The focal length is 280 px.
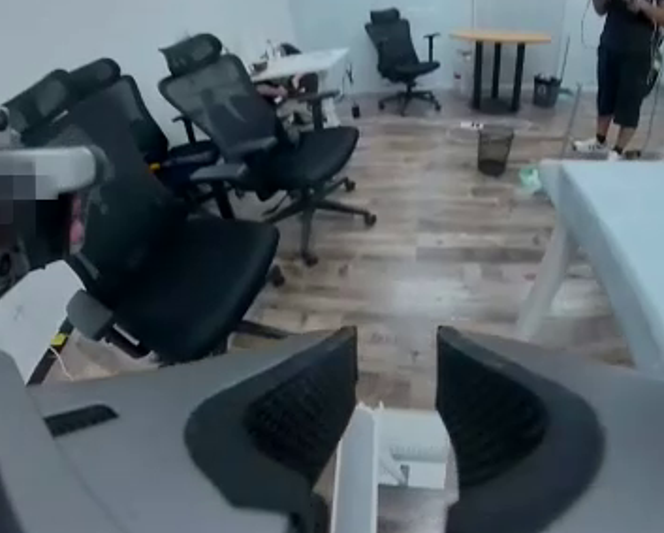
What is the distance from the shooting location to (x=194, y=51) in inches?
43.30

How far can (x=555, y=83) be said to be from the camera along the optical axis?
1835 millimetres

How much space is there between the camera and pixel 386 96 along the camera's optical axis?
274.9 centimetres

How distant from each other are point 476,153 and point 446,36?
1789 mm

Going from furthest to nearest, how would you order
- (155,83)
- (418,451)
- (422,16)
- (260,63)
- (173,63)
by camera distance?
(422,16) > (155,83) > (260,63) > (173,63) > (418,451)

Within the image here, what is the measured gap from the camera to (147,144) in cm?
159.2

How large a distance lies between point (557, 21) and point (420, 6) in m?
1.615

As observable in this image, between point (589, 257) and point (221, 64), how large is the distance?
1676 mm

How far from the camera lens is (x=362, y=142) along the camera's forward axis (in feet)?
7.067

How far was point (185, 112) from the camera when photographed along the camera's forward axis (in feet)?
3.604

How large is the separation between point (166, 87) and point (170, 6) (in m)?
1.312

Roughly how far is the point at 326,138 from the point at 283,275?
0.691 m

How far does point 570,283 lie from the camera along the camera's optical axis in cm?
97.9

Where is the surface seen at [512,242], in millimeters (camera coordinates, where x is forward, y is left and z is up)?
(1200, -866, 84)

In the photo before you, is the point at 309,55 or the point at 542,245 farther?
the point at 309,55

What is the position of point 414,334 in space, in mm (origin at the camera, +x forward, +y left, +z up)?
(1079, -307, -269)

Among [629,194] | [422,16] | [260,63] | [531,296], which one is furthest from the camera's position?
[422,16]

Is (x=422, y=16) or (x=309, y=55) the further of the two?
(x=422, y=16)

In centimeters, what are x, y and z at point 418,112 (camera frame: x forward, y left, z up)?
(235.9, -80.2, 147.4)

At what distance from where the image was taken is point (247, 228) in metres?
0.975

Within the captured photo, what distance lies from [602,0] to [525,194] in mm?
1333

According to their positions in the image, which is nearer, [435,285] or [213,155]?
[435,285]

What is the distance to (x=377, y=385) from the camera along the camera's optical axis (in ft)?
3.287
